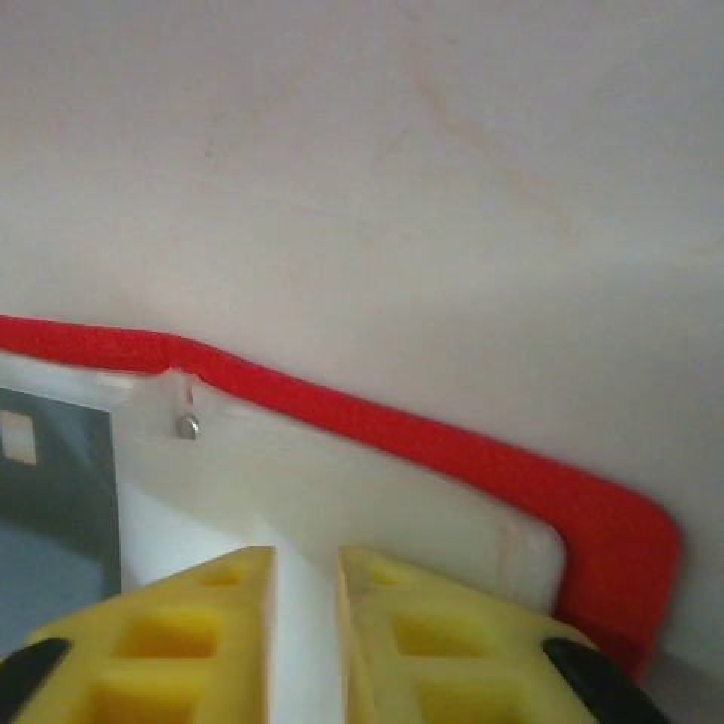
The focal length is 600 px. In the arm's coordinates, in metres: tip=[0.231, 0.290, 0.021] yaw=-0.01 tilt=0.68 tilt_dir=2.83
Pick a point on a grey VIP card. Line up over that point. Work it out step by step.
Grey VIP card: at (21, 463)
Where the gripper would land: (341, 546)
Error right in the image: about -0.065 m
Error up in the image: about 0.004 m
Image right, in the arm's axes = (cos(yaw), sin(yaw)) = (cos(-0.01), sin(-0.01)) = (1.000, -0.010)
Image up, in the arm's axes = (-sin(yaw), cos(yaw)) = (0.010, 1.000)
Move = error right * image right + error up * image up = -0.065 * (1.000, -0.010) + 0.004 * (0.010, 1.000) = (-0.065, 0.005) m
Goal = tip + move = (0.231, 0.290) + (-0.065, 0.005) = (0.166, 0.295) m
Distance to move = sqrt((-0.065)^2 + 0.005^2) = 0.065 m
Already lined up (within 0.02 m)? 0.065 >= 0.02, so no
